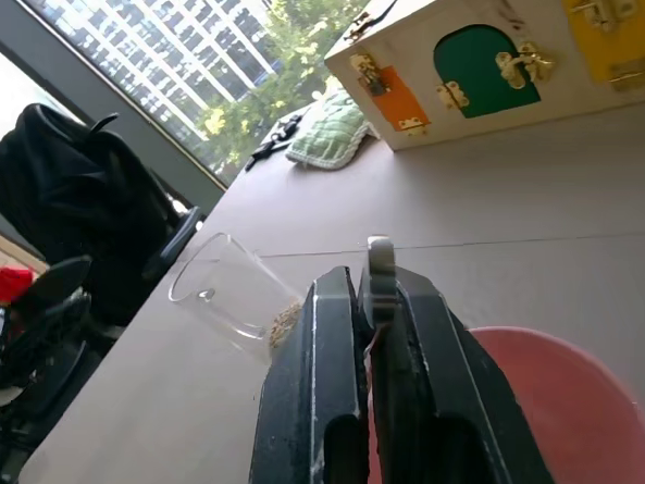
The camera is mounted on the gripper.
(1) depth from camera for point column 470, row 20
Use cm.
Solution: 29.3 centimeters
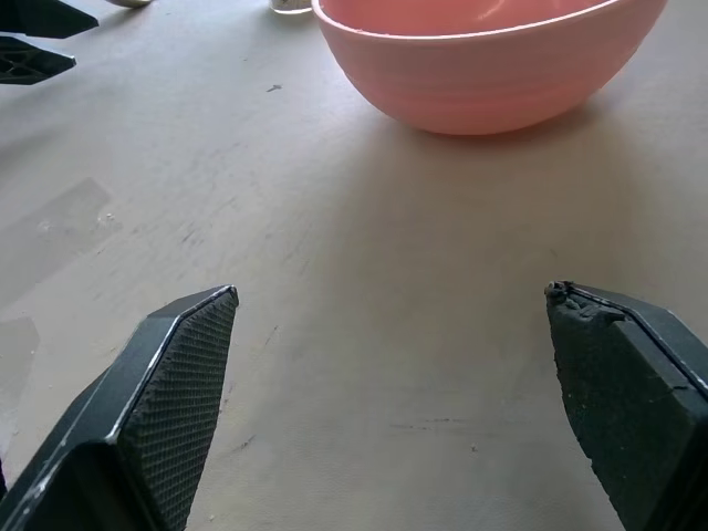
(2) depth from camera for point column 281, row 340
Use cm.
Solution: 13.7 centimeters
